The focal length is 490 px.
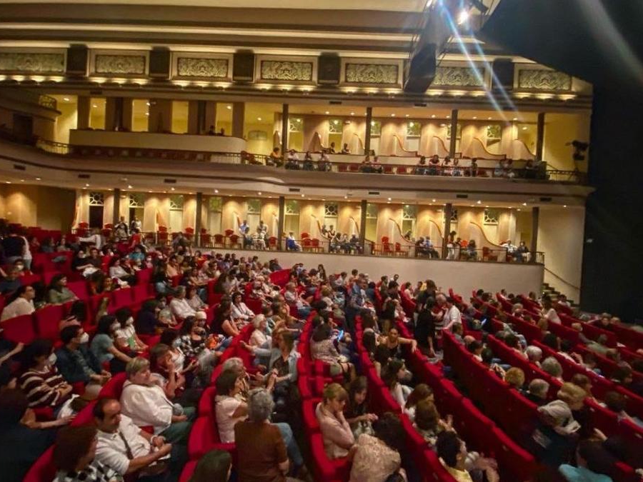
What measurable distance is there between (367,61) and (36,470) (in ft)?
63.7

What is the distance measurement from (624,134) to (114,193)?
60.1 ft

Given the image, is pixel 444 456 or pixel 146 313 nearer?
pixel 444 456

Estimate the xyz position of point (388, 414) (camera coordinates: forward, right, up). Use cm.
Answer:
(297, 40, -105)

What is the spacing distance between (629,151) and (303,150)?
39.7ft

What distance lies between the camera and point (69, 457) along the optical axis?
2051 millimetres

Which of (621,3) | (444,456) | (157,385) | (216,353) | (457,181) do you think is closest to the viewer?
(444,456)

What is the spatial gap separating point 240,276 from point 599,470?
7970 millimetres

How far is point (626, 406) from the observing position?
4607 millimetres

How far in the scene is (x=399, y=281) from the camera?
57.6 ft

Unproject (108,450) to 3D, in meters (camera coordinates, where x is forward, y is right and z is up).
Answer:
(2.45, -1.07, -1.05)

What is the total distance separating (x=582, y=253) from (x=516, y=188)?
10.6ft

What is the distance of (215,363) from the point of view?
430 centimetres

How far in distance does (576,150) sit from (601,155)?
1.15 metres

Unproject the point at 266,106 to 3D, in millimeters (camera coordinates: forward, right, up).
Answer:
(20546, -2299, 5672)

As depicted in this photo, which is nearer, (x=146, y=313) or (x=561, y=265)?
(x=146, y=313)

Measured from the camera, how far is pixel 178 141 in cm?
1888

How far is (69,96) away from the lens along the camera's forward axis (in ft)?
68.4

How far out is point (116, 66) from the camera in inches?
778

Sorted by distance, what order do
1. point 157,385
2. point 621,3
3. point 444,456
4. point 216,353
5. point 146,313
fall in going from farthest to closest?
point 621,3
point 146,313
point 216,353
point 157,385
point 444,456

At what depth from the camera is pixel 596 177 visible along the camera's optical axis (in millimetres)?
17417

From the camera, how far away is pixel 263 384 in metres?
4.33

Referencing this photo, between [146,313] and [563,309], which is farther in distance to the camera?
[563,309]
